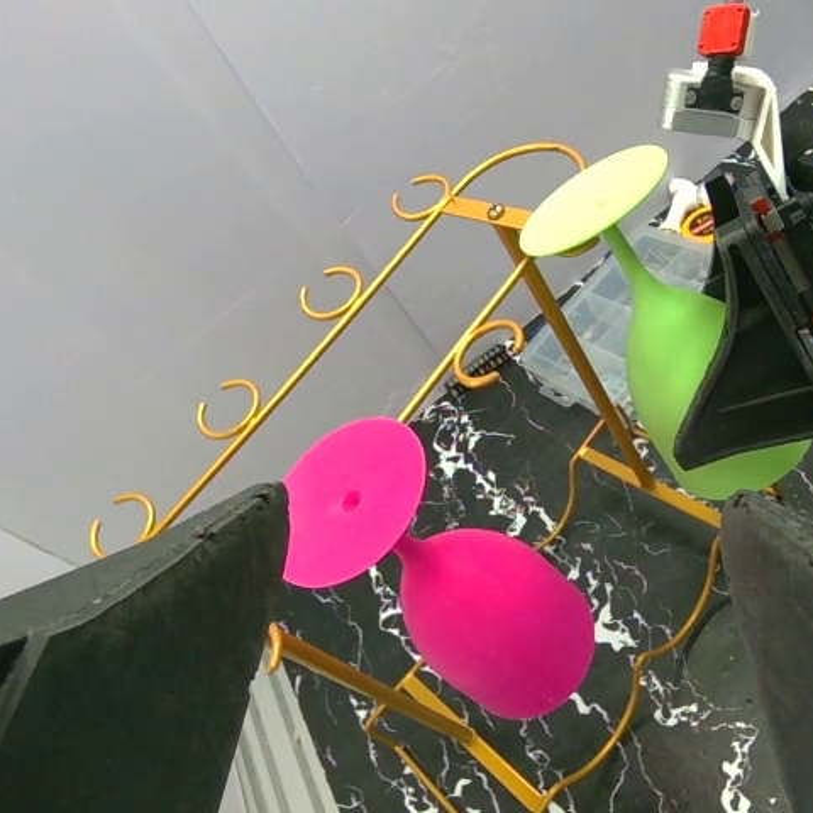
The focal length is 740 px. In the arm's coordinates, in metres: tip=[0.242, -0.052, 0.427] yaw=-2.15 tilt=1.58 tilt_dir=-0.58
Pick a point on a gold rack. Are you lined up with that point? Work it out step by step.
Gold rack: at (449, 727)
Going straight down, the gripper lands: below the picture
Offset right in the picture ~ -0.194 m
Offset up in the picture ~ 0.073 m
Picture right, in the arm's axes = (cos(yaw), sin(yaw)) = (cos(-2.15), sin(-2.15)) = (-0.547, -0.837)
Picture up, in the arm's axes = (-sin(yaw), cos(yaw)) = (0.837, -0.547)
Move = offset right * picture right + offset up * picture up = -0.194 * (-0.547, -0.837) + 0.073 * (0.837, -0.547) = (0.167, 0.122) m
New position = tip + move = (0.242, -0.052) + (0.167, 0.122) = (0.409, 0.070) m
Length of the move = sqrt(0.167**2 + 0.122**2) = 0.207 m
Lined up (within 0.02 m)? 0.207 >= 0.02, so no
